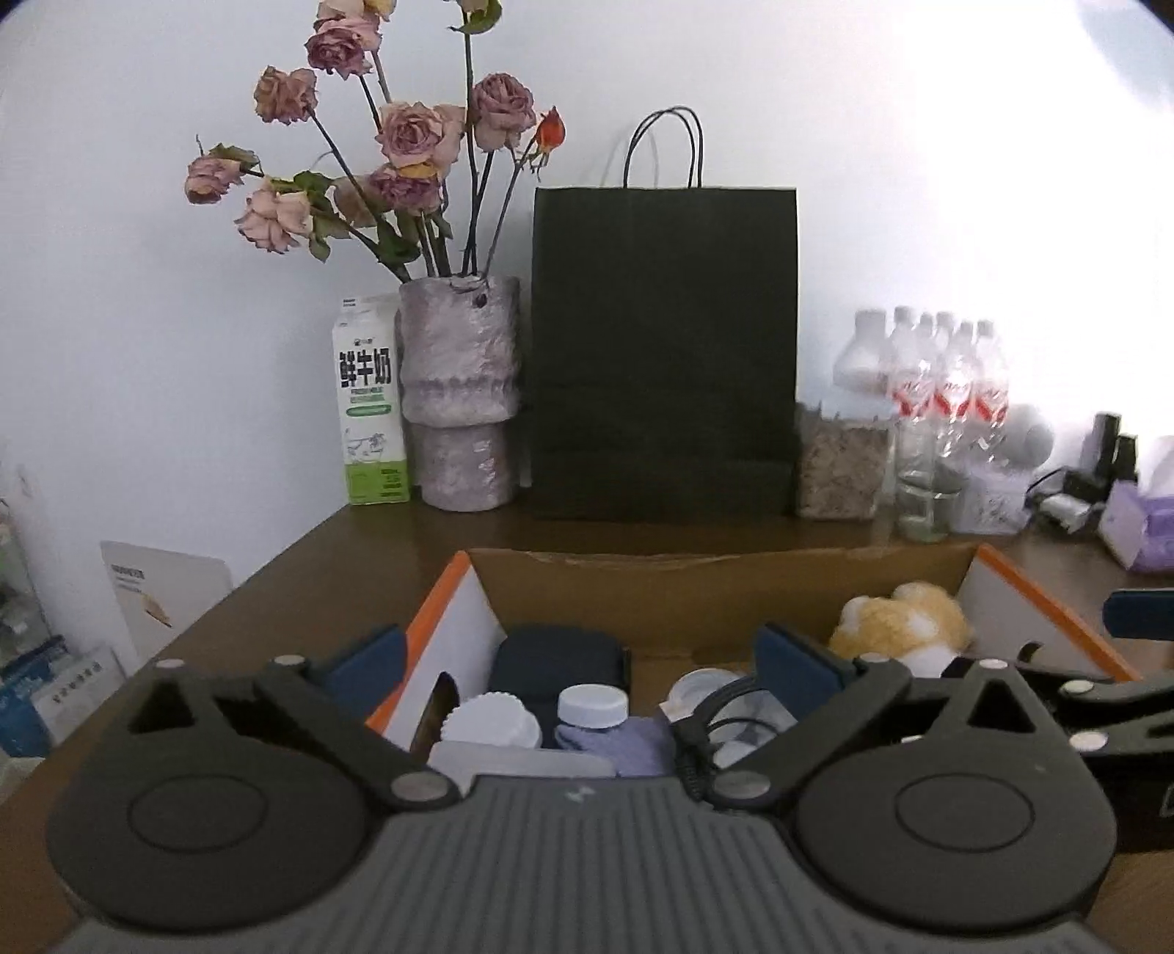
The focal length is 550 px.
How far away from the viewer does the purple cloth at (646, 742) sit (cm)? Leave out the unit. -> 21.5
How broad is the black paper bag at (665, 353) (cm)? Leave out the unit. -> 25.4
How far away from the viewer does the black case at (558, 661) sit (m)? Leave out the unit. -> 0.271
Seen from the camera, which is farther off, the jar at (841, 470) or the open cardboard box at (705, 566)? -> jar
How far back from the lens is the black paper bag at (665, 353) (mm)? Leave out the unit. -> 491
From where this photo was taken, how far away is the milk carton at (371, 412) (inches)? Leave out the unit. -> 22.0
